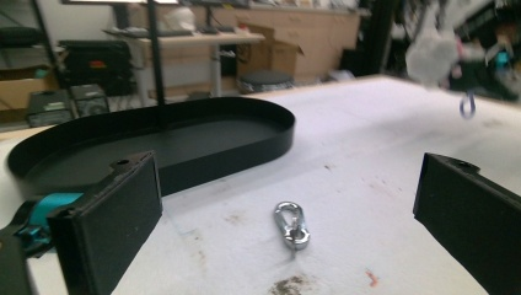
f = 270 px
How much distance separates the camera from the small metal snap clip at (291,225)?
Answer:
Roughly 20.8 centimetres from the viewpoint.
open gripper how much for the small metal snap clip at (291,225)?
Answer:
2.1 centimetres
